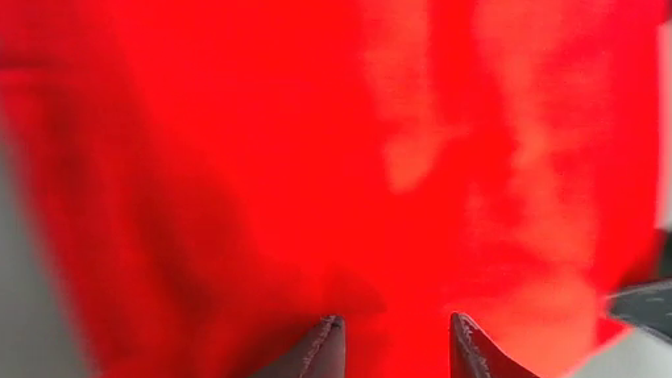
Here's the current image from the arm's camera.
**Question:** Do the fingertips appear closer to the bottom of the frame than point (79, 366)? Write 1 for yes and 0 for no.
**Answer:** 0.

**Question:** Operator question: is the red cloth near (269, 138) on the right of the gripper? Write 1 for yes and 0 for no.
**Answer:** 0

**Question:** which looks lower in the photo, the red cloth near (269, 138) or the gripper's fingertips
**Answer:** The gripper's fingertips.

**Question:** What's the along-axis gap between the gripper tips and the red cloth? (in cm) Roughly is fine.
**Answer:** 3 cm.

